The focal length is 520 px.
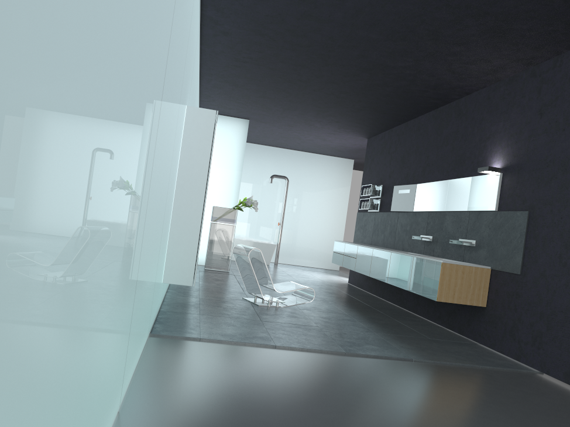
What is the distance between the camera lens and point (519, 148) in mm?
6931

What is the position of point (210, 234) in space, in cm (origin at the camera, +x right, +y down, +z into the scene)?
(-174, 50, 1211)

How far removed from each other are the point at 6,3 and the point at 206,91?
33.7ft

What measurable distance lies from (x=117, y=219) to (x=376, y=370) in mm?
3669

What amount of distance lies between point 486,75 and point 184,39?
4811 mm

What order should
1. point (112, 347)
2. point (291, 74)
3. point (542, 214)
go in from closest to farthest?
point (112, 347) < point (542, 214) < point (291, 74)

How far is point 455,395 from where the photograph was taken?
457 centimetres

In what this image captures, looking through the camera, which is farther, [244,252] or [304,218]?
[304,218]

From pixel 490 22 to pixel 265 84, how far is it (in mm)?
4629

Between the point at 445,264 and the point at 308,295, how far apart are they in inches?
92.9

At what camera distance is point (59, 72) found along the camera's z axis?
1068mm

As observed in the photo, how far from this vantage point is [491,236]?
7.25 m

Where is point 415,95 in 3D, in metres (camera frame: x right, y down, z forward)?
(2.25, -2.03, 8.98)

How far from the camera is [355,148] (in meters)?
15.2

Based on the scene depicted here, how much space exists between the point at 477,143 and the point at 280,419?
6011 millimetres

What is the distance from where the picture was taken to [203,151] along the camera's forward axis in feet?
21.2

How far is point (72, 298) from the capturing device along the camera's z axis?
1.47 meters

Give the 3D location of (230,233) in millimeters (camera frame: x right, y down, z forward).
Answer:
(-1286, 475, 12181)

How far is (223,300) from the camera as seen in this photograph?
7943 mm

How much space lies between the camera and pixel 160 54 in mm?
2827

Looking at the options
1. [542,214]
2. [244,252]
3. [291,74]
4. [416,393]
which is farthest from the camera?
[291,74]

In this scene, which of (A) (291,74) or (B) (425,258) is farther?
(A) (291,74)

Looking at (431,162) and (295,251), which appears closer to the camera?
(431,162)
